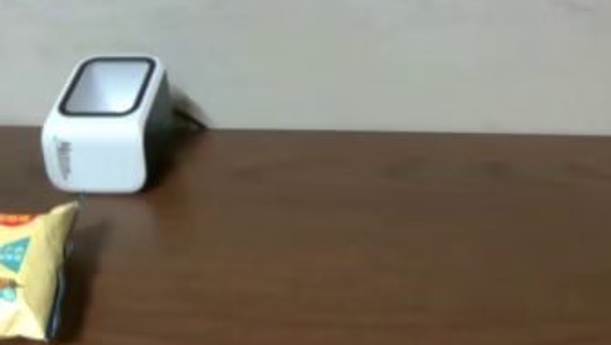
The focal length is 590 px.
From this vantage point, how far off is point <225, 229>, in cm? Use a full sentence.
The estimated depth of point <225, 229> from the camera is 45.0 cm.
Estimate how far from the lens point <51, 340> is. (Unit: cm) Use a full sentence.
Relative to the camera, point <51, 340> sits at a depth of 35.1 cm.
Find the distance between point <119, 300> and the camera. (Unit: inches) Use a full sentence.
From the lens, point <119, 300> is about 15.0 in away.
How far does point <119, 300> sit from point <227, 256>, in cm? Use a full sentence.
Measured point to point, point <227, 256> and point <119, 300> are 7.8 cm apart.
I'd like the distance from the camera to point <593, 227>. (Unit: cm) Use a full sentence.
The distance from the camera to point <593, 227> is 42.5 cm.
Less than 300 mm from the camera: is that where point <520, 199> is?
no
